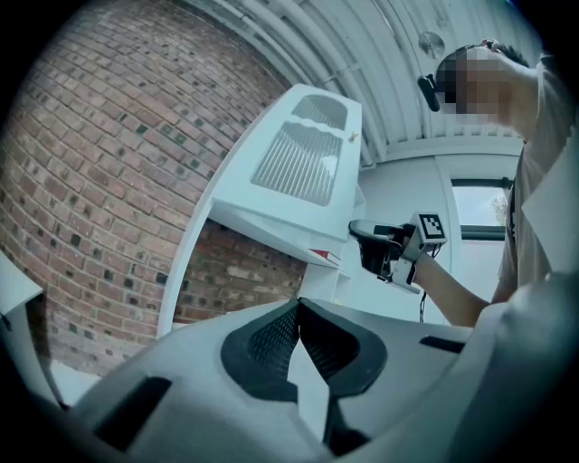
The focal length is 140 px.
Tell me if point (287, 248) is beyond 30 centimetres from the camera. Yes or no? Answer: Yes
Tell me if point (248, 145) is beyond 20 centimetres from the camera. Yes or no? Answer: Yes
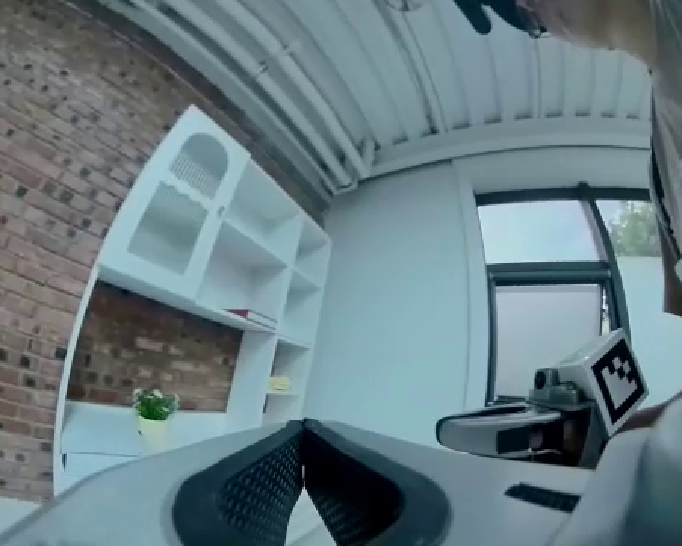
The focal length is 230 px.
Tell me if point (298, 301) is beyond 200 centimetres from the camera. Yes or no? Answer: No
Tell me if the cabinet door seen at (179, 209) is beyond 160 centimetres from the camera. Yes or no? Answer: No
